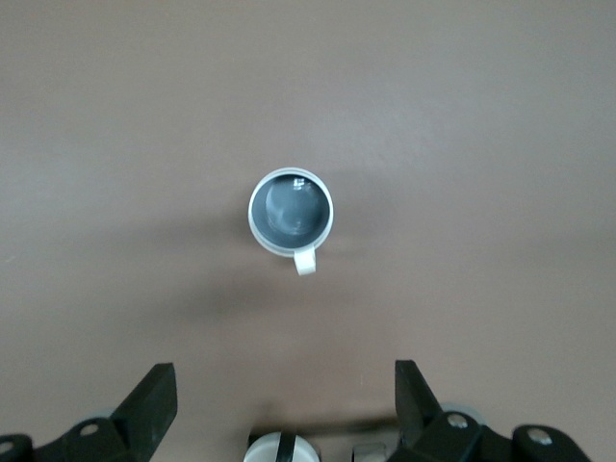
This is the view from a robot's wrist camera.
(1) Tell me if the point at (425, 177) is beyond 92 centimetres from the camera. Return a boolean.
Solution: false
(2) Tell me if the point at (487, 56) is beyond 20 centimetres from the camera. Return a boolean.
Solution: true
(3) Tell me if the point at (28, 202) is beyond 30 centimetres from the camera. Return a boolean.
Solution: true
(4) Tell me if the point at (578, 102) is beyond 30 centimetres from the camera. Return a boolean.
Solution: true
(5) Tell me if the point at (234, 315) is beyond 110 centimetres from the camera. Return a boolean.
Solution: false
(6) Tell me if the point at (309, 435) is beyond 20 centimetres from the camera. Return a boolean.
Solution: true
